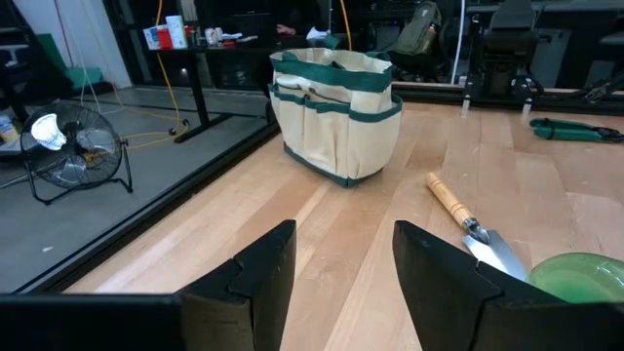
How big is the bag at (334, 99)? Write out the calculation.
Physical size ≈ 17.4 cm
Edges: (332, 180), (336, 50)
Apparent size = √((336 − 332)² + (180 − 50)²) = 130 px
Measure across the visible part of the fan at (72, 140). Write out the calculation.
Physical size ≈ 51.2 cm
Edges: (67, 103), (79, 188)
Apparent size = √((79 − 67)² + (188 − 103)²) = 86 px
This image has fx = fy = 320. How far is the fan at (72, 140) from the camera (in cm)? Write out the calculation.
Depth = focal length × physical size / apparent size = 320 × 51.2 / 86 = 190.5 cm
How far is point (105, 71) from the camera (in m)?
3.65
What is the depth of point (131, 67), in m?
3.72
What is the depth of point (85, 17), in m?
3.40
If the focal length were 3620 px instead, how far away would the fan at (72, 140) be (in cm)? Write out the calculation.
Depth = focal length × physical size / apparent size = 3620 × 51.2 / 86 = 2155.2 cm
